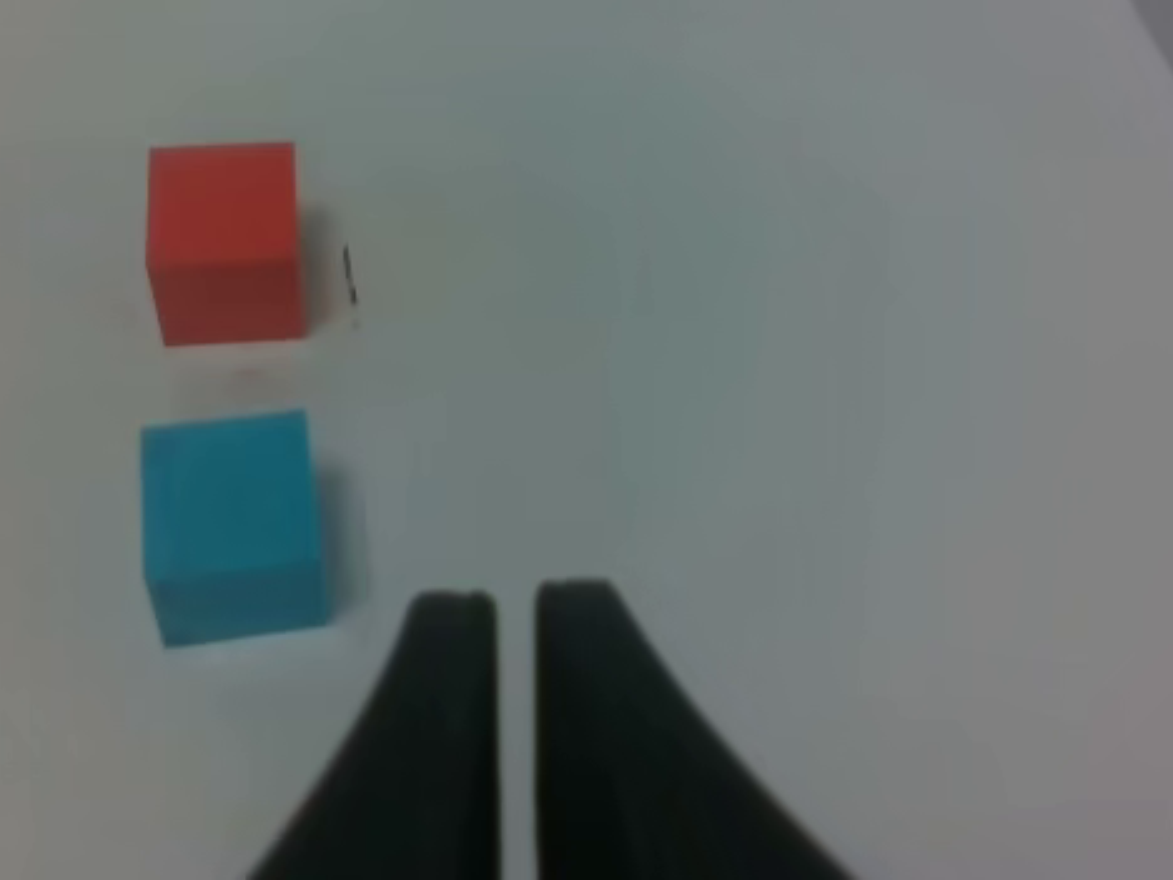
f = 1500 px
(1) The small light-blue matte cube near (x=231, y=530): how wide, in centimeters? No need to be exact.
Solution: 4 centimeters
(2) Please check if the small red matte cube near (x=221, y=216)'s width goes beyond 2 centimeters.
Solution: Yes
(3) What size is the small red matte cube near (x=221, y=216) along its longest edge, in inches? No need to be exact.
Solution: 2 inches
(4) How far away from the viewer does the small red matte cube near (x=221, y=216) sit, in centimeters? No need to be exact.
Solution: 40 centimeters
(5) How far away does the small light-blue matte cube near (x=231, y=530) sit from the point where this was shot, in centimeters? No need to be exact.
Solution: 35 centimeters
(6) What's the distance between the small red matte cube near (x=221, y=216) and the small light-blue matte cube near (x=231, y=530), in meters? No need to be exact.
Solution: 0.09 meters
